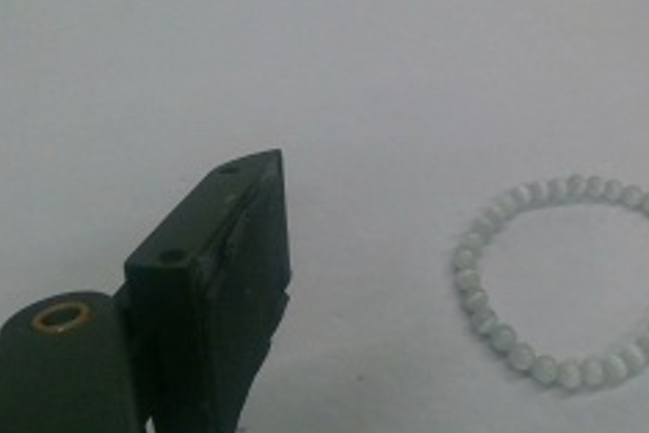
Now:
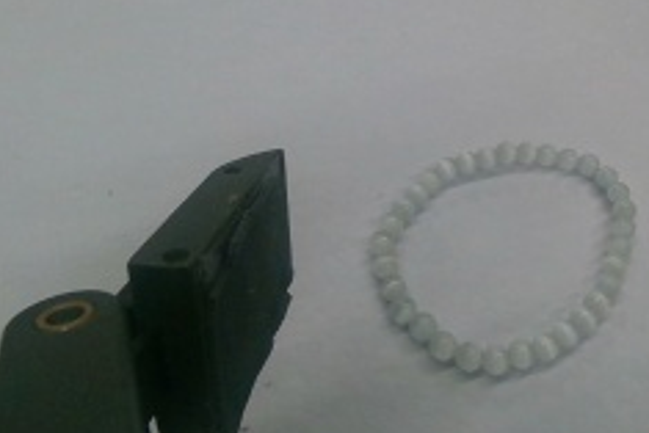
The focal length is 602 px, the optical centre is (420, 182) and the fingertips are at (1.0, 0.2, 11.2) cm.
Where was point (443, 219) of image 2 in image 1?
[519, 239]
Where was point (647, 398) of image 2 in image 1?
out of view
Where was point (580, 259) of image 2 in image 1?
[644, 288]
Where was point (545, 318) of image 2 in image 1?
[614, 339]
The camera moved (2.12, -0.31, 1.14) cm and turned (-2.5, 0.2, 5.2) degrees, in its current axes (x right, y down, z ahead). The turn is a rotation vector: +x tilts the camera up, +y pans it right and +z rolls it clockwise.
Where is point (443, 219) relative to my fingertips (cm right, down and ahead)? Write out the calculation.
Same point in image 1: (519, 239)
Lens distortion: small
Corrected for the turn = (519, 239) rotated by (2.5, -0.2, -5.2) degrees = (520, 204)
Shift in x = 520 − 443 = 77 px
Pixels from centre = 520 − 420 = 100 px
Depth = (focal length × move right − pixels from centre × move ahead) / shift = (602 × 2.12 − 100 × 1.14) / 77 = (1276.24 − 114) / 77 = 1162.24 / 77 = 15.1 cm
Right of the camera = (x − centre x) × depth / focal length = (443 − 420) × 15.1 / 602 = 0.6 cm
Down from the camera = (y − centre y) × depth / focal length = (219 − 182) × 15.1 / 602 = 0.9 cm
From the fingertips = (right, down, depth) − fingertips = (0.6, 0.9, 15.1) − (1.0, 0.2, 11.2) = (-0.4, 0.7, 3.9) cm
If I closed now, would that point be between the fingertips? no
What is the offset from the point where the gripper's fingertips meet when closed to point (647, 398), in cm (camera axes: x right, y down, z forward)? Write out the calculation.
Same point in image 1: out of view, so can't triangulate
Estimated depth ≈ 12.6 cm
Right of the camera = (x − centre x) × depth / focal length = (647 − 420) × 12.6 / 602 = 4.8 cm
Down from the camera = (y − centre y) × depth / focal length = (398 − 182) × 12.6 / 602 = 4.5 cm
From the fingertips = (right, down, depth) − fingertips = (4.8, 4.5, 12.6) − (1.0, 0.2, 11.2) = (3.8, 4.3, 1.4) cm
If I closed now, would that point be between the fingertips? no
